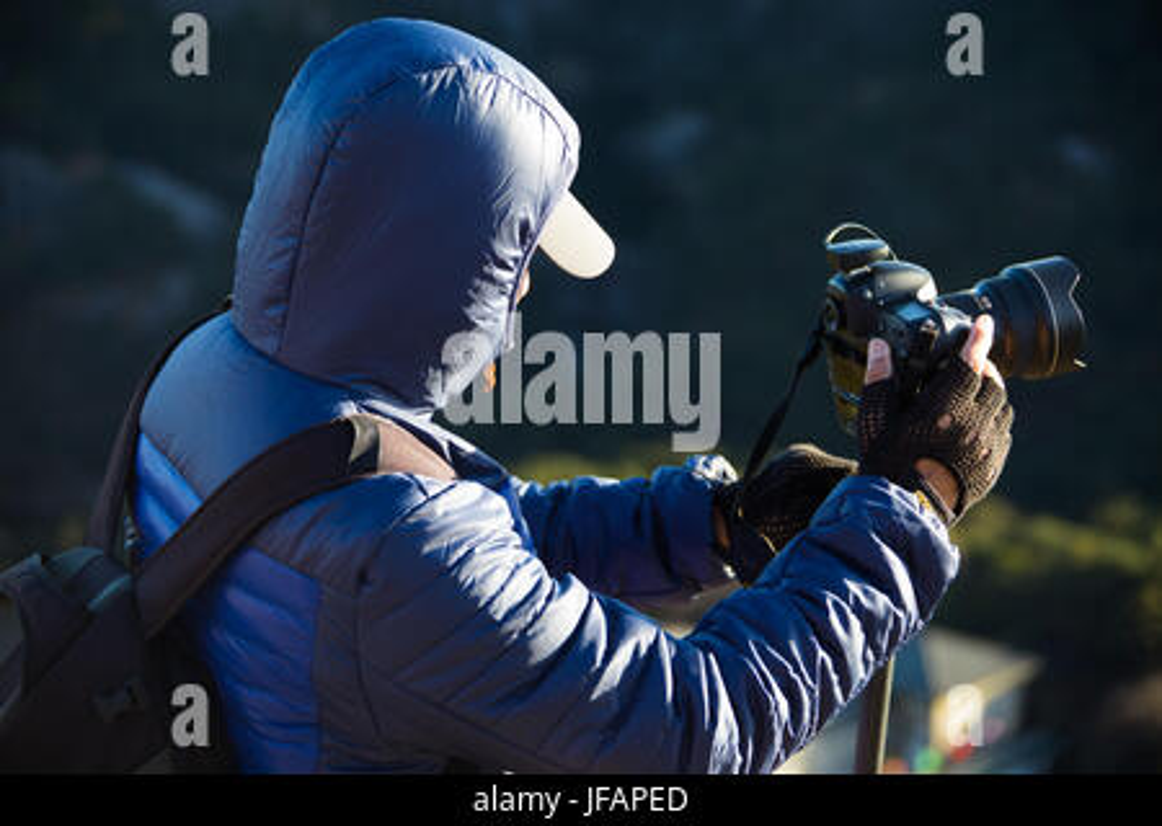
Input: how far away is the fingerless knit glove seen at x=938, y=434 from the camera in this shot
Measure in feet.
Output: Approx. 5.2 feet.
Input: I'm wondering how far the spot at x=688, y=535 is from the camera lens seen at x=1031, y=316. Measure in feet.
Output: Approx. 1.3 feet.
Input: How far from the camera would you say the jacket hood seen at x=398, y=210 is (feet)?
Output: Approx. 4.8 feet.
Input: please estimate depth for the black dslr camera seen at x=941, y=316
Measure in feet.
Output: Approx. 5.5 feet.
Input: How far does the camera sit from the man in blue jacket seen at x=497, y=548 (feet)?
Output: Approx. 4.7 feet.
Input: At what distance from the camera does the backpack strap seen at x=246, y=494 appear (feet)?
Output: Approx. 4.6 feet.
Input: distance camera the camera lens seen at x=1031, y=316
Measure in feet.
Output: Approx. 5.9 feet.
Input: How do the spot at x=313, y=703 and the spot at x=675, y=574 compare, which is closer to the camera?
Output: The spot at x=313, y=703.
